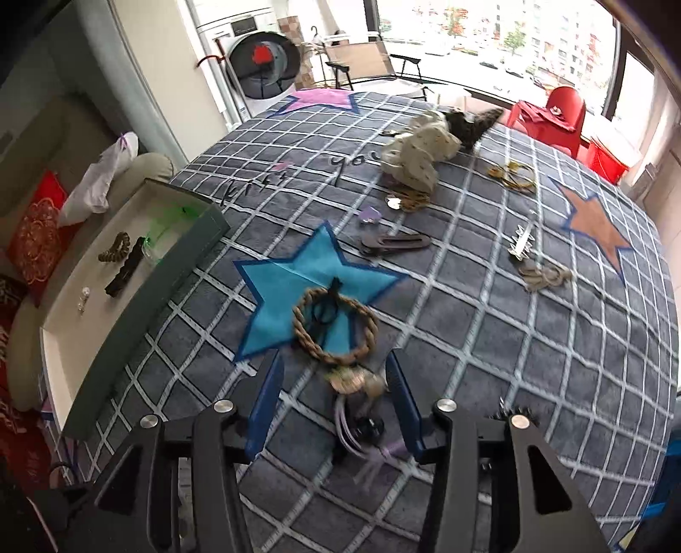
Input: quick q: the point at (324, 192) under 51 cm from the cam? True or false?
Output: true
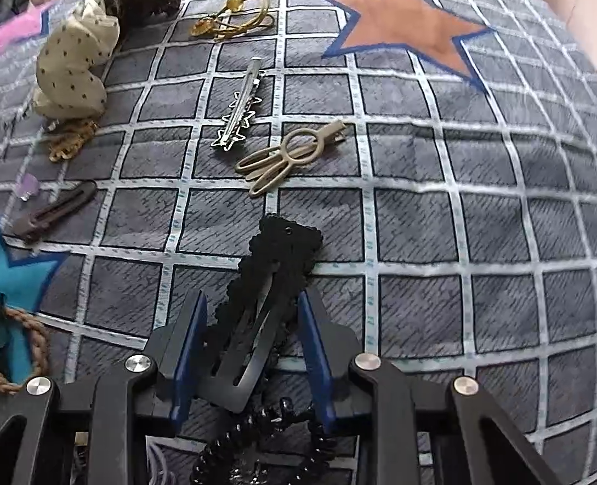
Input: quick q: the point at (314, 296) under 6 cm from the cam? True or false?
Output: false
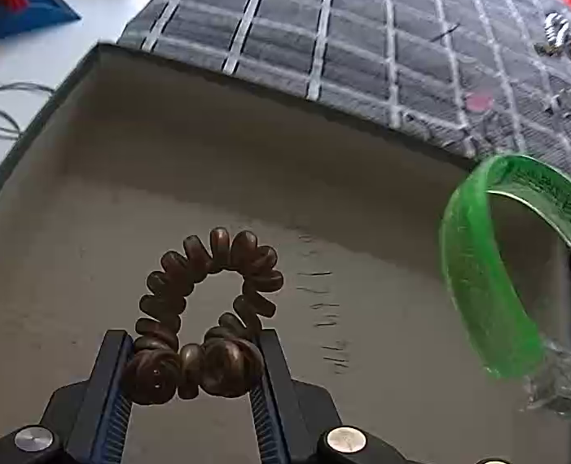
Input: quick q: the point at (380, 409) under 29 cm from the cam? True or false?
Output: true
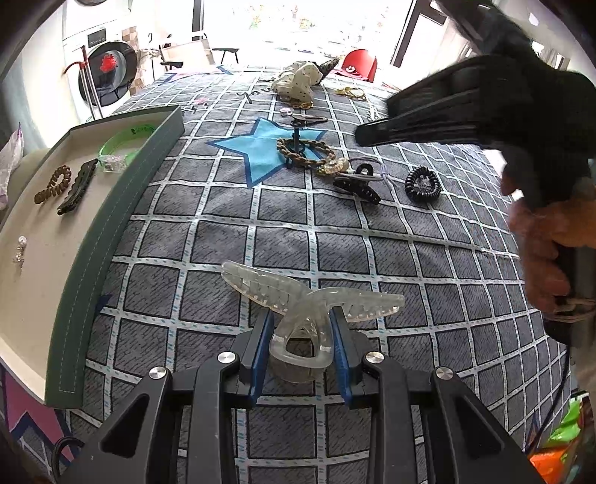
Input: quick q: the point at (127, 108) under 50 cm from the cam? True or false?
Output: true
